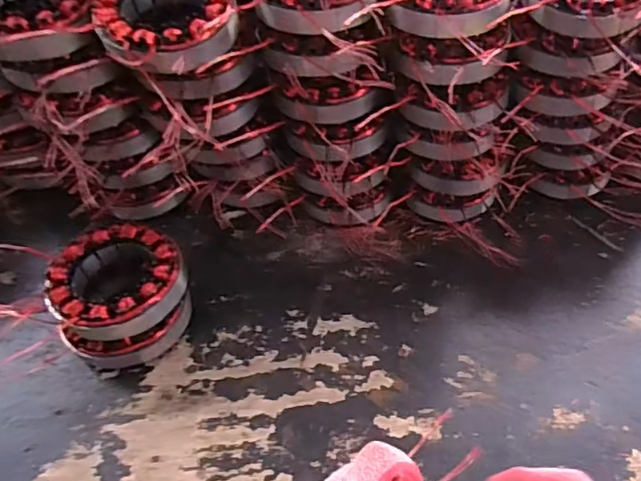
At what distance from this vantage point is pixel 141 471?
1.270 ft

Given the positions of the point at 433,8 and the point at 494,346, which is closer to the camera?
the point at 433,8

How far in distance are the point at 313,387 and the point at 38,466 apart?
0.186 m

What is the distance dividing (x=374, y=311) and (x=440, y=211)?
103 mm

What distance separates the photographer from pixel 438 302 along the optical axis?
1.427ft

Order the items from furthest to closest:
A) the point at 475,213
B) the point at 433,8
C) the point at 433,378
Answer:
the point at 475,213 > the point at 433,378 > the point at 433,8

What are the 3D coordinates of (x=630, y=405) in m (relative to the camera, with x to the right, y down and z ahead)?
(0.220, 0.117, 0.359)

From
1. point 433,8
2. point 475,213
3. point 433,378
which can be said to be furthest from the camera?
point 475,213

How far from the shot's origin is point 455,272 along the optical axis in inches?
17.62

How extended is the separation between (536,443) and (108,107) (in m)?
0.381

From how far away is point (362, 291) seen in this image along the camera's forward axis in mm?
452

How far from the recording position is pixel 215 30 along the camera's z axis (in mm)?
380

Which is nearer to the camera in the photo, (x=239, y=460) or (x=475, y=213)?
(x=239, y=460)

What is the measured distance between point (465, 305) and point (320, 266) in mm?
124

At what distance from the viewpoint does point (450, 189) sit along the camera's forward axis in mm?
450

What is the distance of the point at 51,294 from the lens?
40.5cm

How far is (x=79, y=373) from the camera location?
1.453ft

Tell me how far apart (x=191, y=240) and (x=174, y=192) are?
43mm

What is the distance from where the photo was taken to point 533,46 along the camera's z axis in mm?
382

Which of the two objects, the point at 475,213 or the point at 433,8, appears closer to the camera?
the point at 433,8

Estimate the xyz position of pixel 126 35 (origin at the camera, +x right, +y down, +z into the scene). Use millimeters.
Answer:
(-113, -124, 373)

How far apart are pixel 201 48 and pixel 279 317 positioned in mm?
199

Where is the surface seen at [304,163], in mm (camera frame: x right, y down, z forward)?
(-8, -61, 462)
